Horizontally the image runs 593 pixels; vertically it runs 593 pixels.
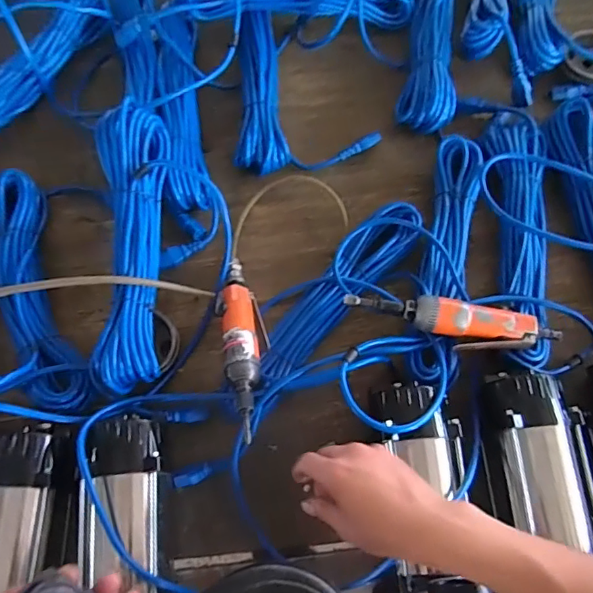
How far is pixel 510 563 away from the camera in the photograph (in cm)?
32.0

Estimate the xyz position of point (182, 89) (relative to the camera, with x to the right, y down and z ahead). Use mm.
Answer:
(-162, -286, 770)

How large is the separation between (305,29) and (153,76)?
25.1 cm

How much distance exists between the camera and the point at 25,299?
2.078 ft

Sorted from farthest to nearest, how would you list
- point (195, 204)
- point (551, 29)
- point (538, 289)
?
point (551, 29), point (195, 204), point (538, 289)

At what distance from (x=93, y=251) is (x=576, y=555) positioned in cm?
65.8

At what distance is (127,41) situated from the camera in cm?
79.8

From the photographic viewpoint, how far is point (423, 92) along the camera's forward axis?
757 millimetres

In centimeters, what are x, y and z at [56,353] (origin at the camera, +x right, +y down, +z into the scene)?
(-29.5, 7.4, 61.9)

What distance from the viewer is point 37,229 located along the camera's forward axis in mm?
703

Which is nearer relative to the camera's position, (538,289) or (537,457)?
(537,457)

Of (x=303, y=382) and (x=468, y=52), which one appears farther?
(x=468, y=52)

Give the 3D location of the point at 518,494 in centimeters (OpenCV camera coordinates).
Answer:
(23.3, 20.9, 50.1)

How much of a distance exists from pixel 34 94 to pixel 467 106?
24.97 inches

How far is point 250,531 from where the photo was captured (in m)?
0.542

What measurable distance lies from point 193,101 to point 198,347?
14.32 inches

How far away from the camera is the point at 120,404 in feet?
1.840

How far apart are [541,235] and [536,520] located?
0.354m

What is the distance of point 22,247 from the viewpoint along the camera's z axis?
2.218 ft

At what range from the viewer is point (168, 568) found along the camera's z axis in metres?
0.488

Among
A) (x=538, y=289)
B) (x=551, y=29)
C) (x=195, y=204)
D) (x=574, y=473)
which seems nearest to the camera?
(x=574, y=473)

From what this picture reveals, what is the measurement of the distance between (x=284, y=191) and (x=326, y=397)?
299 mm
